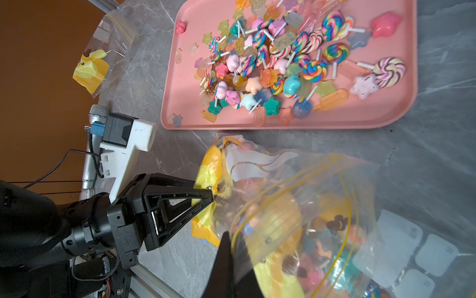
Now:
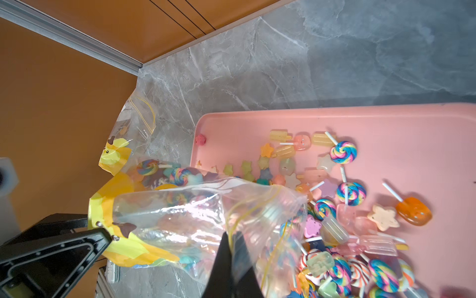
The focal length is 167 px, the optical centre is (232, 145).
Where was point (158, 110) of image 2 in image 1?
[138, 31]
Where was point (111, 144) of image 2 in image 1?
[87, 56]
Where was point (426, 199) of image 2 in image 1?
out of view
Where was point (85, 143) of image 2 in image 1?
[56, 71]
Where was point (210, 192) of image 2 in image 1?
out of view
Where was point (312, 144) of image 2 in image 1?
out of view
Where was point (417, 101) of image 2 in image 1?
out of view
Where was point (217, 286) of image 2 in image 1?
on the gripper
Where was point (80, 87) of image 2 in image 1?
[52, 12]
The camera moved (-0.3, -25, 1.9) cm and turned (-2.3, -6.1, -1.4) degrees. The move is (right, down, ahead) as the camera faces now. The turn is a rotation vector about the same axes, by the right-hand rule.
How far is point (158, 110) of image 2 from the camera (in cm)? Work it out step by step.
Match in image 1: (138, 31)
Lens distortion: small, but non-square pixels can throw off triangulation
Depth ≈ 49.6 cm
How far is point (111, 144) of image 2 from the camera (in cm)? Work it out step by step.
Match in image 1: (87, 56)
Lens distortion: small, but non-square pixels can throw off triangulation
Depth ≈ 46.4 cm
